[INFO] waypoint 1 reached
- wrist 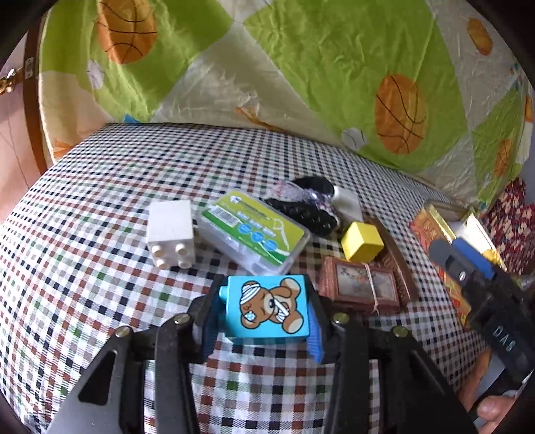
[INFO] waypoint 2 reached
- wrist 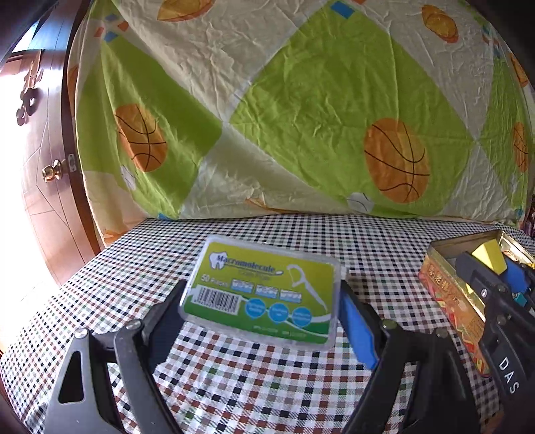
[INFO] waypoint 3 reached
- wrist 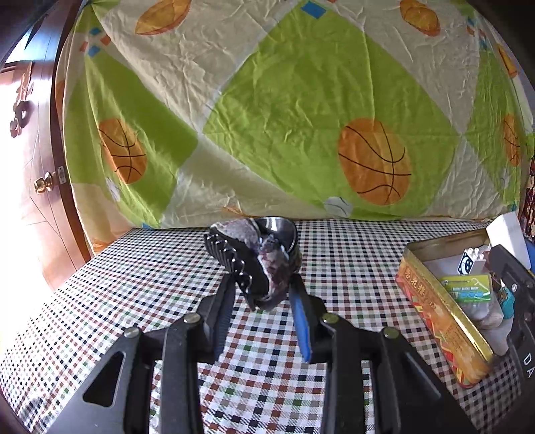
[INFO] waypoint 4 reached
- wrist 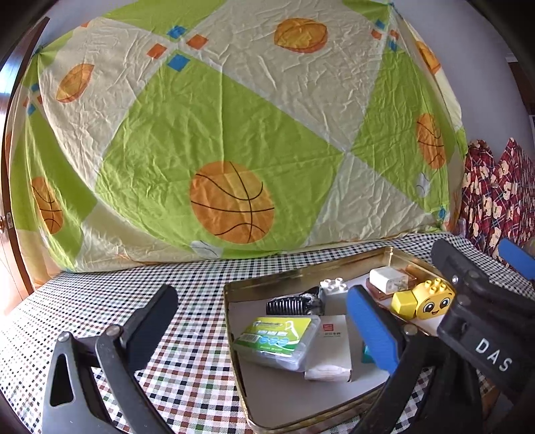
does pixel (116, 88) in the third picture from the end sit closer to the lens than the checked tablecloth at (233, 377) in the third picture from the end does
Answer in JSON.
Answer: {"result": false}
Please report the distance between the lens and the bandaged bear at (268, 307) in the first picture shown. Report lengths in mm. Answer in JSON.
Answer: {"result_mm": 91}
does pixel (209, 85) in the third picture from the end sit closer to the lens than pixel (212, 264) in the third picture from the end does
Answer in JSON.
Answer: {"result": false}
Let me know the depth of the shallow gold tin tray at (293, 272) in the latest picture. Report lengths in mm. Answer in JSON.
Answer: {"result_mm": 273}
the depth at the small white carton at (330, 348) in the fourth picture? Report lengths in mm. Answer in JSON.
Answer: {"result_mm": 159}
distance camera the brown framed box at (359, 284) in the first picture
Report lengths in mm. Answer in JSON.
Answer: {"result_mm": 143}
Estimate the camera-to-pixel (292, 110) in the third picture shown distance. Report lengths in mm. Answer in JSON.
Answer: {"result_mm": 295}
